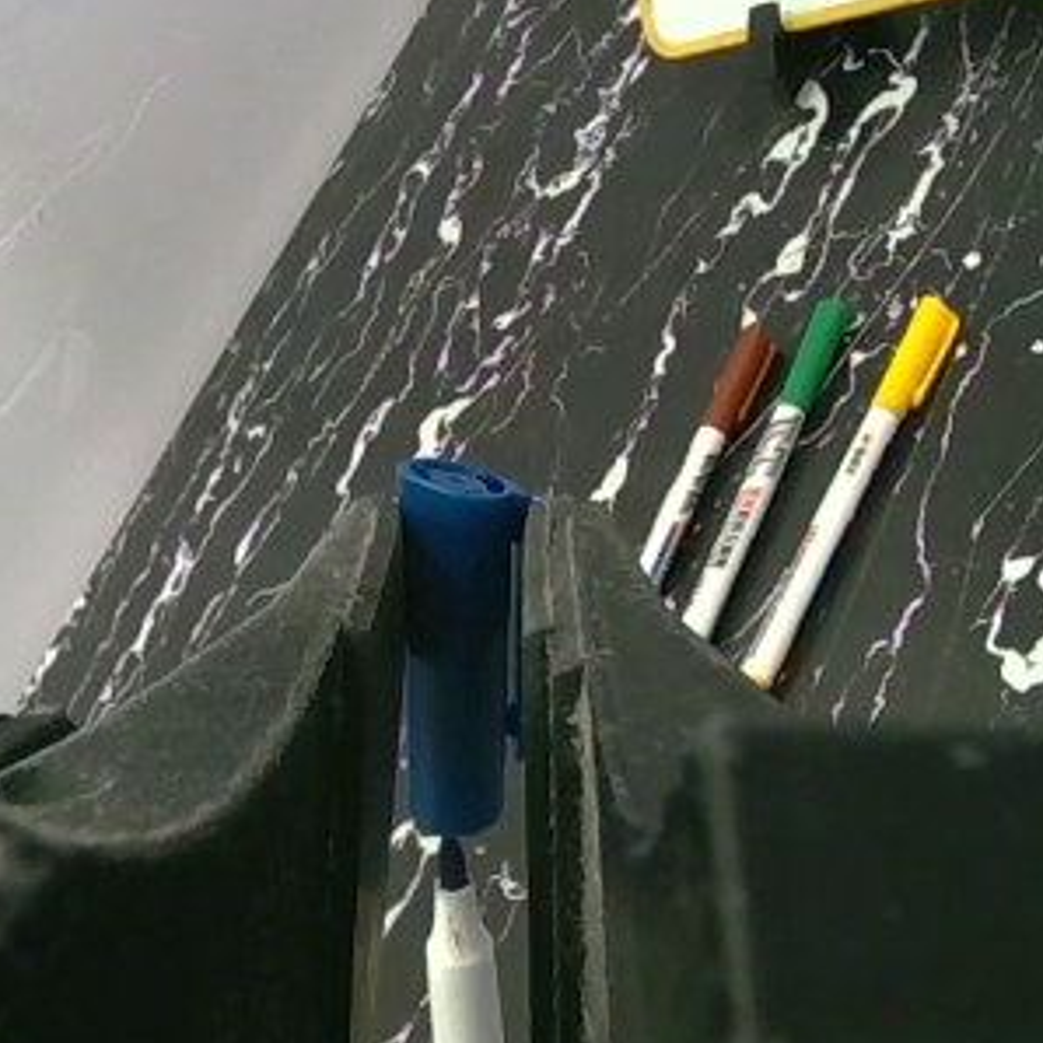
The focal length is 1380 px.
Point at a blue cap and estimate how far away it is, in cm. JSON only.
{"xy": [463, 512], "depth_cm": 13.6}
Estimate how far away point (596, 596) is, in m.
0.108
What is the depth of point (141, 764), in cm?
7.5
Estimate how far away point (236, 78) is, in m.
0.856
